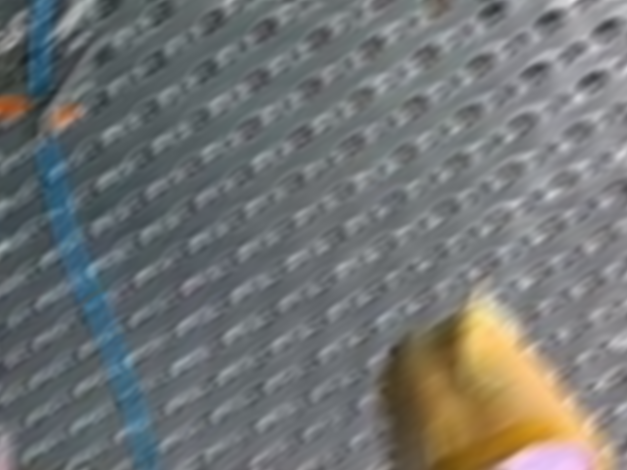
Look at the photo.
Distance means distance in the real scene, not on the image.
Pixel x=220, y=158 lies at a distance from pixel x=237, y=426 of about 12.6 centimeters.
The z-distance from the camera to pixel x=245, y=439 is 54.2 centimeters.
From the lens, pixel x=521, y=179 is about 48.2 centimeters away.
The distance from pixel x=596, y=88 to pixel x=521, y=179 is 4.3 centimeters.
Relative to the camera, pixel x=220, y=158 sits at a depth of 48.1 centimeters.
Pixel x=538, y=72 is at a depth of 46.7 centimeters.
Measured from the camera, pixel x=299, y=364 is 52.3 centimeters away.
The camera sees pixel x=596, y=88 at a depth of 46.6 centimeters.
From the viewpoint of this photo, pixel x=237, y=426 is 53.8 centimeters away.
